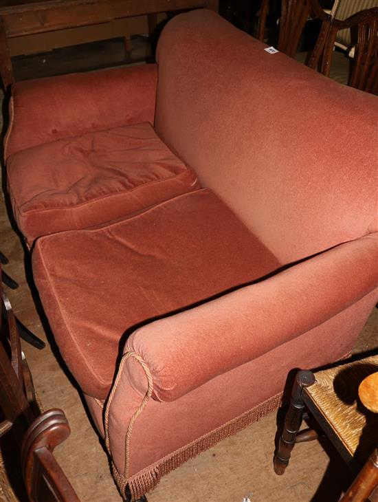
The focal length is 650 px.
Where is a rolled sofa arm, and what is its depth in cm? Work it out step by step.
Position in the image: (80, 104)
Edge pixels: (9, 122), (155, 85)
Size in the image = √((155 − 9)² + (122 − 85)²) = 151 px
Actual size ≈ 54.4 cm
Depth = focal length × actual size ÷ size in the image = 650 × 54.4 ÷ 151 = 234.2 cm
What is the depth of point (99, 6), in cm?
290.6
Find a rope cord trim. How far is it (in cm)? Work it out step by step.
Position in the image: (135, 414)
Edge pixels: (124, 477), (136, 353)
Size in the image = √((136 − 124)² + (477 − 353)²) = 125 px
Actual size ≈ 27.9 cm
Depth = focal length × actual size ÷ size in the image = 650 × 27.9 ÷ 125 = 145.1 cm
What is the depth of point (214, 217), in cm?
206.7
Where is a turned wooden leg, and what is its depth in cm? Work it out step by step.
Position in the image: (292, 421)
Edge pixels: (278, 473), (306, 370)
Size in the image = √((306 − 278)² + (473 − 370)²) = 107 px
Actual size ≈ 27.9 cm
Depth = focal length × actual size ÷ size in the image = 650 × 27.9 ÷ 107 = 169.5 cm
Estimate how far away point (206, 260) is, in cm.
191.9
